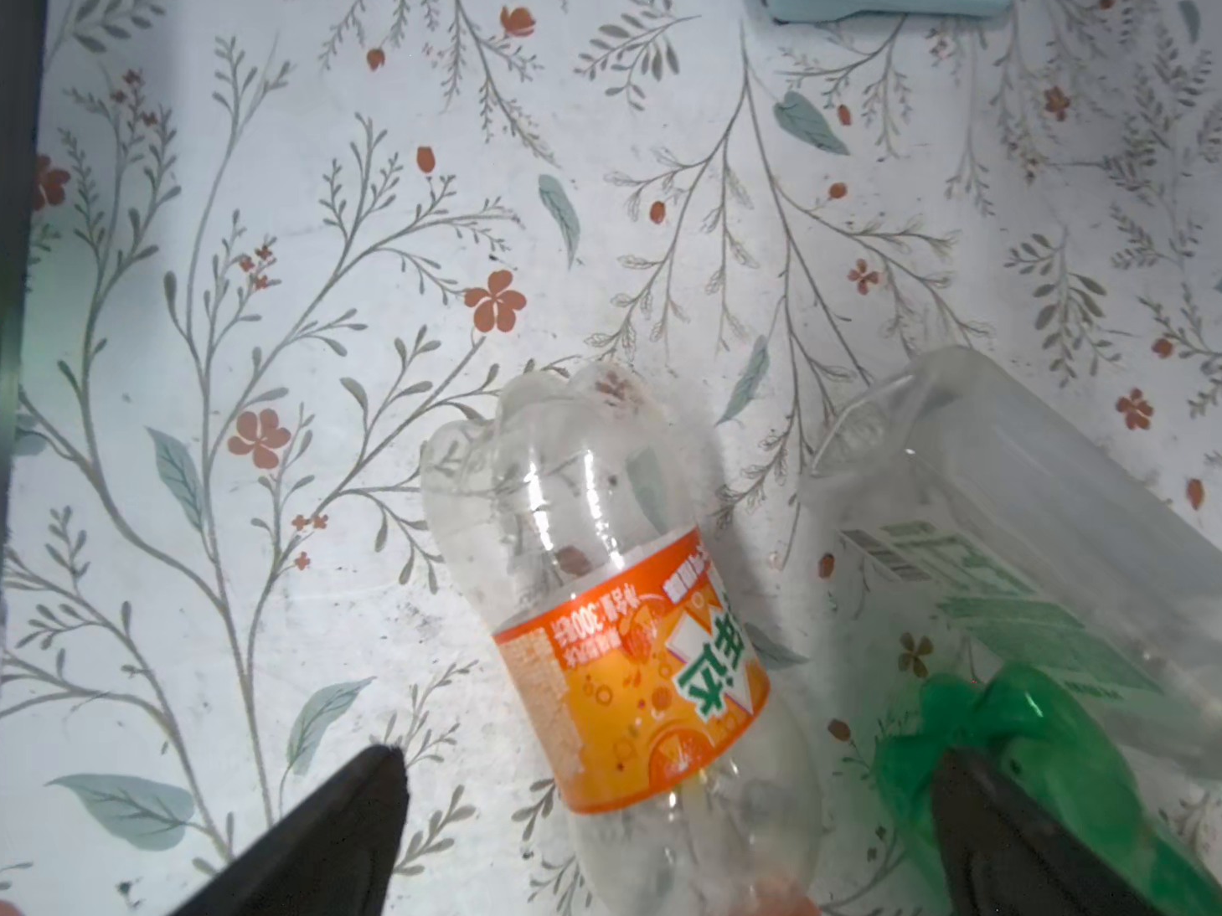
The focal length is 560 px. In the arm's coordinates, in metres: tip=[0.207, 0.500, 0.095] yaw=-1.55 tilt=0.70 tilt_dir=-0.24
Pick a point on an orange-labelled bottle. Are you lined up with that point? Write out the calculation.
Orange-labelled bottle: pixel (628, 663)
Spot straight below the gripper: (644, 743)
Gap right in the image ≈ -0.003 m
Gap up in the image ≈ 0.014 m
Image right, in the arm's axes = (cos(yaw), sin(yaw)) = (cos(-1.55), sin(-1.55)) = (0.021, -1.000)
Image up, in the arm's axes = (-sin(yaw), cos(yaw)) = (1.000, 0.021)
Move = gap right × image right + gap up × image up = -0.003 × (0.021, -1.000) + 0.014 × (1.000, 0.021) = (0.014, 0.003) m
Target = tip + move = (0.207, 0.500) + (0.014, 0.003) = (0.221, 0.503) m
Distance to move = √(0.014² + 0.003²) = 0.014 m
Lined up (within 0.02 m)? 0.014 < 0.02, so yes
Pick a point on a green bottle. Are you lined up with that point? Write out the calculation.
Green bottle: pixel (1022, 730)
Spot straight below the gripper: (644, 743)
Gap right in the image ≈ 0.104 m
Gap up in the image ≈ -0.007 m, after correcting for the viewing angle (in raw pixels, the point is above the landing spot)
Image right, in the arm's axes = (cos(yaw), sin(yaw)) = (cos(-1.55), sin(-1.55)) = (0.021, -1.000)
Image up, in the arm's axes = (-sin(yaw), cos(yaw)) = (1.000, 0.021)
Move = gap right × image right + gap up × image up = 0.104 × (0.021, -1.000) + (-0.007) × (1.000, 0.021) = (-0.005, -0.104) m
Target = tip + move = (0.207, 0.500) + (-0.005, -0.104) = (0.202, 0.396) m
Distance to move = √((-0.005)² + (-0.104)²) = 0.104 m
Lined up (within 0.02 m)? 0.104 ≥ 0.02, so no
